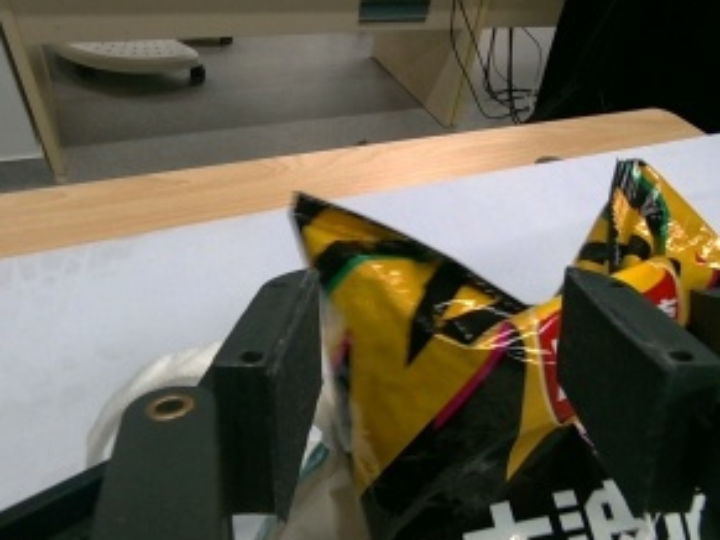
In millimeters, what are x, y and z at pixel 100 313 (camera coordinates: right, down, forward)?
(-143, 24, 302)

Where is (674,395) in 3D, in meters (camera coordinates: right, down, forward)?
(0.040, 0.016, 0.066)

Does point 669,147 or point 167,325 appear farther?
point 669,147

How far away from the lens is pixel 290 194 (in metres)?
0.43

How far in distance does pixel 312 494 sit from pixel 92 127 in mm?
1574

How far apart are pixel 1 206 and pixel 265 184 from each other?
0.18m

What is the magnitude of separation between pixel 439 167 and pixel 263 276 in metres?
0.22

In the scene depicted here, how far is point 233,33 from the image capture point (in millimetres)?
1332

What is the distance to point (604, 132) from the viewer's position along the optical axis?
22.73 inches

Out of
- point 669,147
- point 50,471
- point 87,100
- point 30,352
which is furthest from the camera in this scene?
point 87,100

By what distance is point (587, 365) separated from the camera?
8.8cm

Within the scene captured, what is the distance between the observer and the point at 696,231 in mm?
164

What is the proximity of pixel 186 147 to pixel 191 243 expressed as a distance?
4.158 feet

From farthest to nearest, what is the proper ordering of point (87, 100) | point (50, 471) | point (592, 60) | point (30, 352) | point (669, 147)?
1. point (87, 100)
2. point (592, 60)
3. point (669, 147)
4. point (30, 352)
5. point (50, 471)

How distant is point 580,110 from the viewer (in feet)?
4.84

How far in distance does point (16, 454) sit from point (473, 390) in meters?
0.21

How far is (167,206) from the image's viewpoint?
0.40m

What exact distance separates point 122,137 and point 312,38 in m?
0.98

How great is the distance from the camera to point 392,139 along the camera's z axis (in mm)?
1683

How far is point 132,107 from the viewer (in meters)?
1.64

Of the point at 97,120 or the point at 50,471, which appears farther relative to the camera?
the point at 97,120

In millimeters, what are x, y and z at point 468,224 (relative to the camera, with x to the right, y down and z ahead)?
(82, -34, 399)

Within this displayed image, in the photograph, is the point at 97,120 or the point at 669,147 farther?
the point at 97,120
